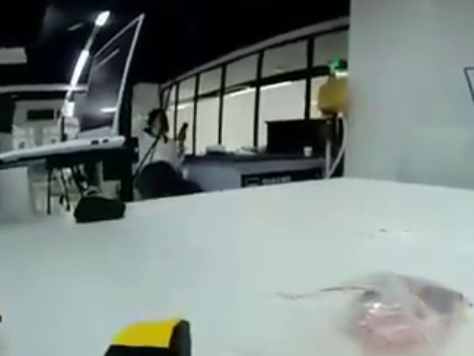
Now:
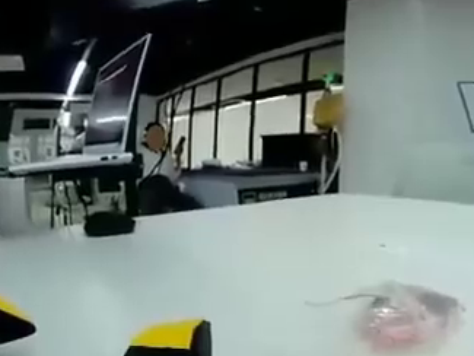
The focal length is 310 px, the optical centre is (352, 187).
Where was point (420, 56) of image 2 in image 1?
[426, 41]
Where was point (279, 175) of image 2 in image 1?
[283, 161]
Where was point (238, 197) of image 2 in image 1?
[241, 182]
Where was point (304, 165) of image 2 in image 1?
[308, 150]
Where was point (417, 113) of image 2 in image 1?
[423, 98]
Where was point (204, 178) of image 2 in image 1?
[208, 164]
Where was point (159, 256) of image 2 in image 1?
[147, 242]
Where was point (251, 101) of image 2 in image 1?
[256, 87]
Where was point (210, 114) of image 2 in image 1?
[215, 101]
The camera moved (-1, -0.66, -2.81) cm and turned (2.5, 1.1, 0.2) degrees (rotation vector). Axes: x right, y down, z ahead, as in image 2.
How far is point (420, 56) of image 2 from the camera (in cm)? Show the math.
Match in image 1: (426, 41)
Lens distortion: too large to triangulate
Depth by eye ~ 252.1 cm
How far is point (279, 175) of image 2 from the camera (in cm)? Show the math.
Match in image 1: (283, 161)
Lens distortion: small
Corrected for the turn = (283, 161) rotated by (-2.5, -1.1, -0.2) degrees = (277, 175)
Disparity in x = 277 - 279 = -2 px, too small to triangulate
Depth by eye ~ 246.0 cm
